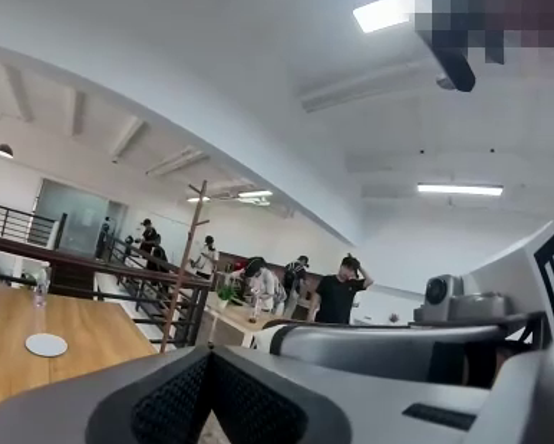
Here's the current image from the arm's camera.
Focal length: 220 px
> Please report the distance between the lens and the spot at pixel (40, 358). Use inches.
~13.1 in
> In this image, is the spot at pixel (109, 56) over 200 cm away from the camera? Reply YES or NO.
NO
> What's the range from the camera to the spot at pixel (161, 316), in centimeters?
~251.8 cm
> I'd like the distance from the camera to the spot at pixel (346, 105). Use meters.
~2.711 m
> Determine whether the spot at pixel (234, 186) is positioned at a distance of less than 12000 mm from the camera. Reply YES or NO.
YES
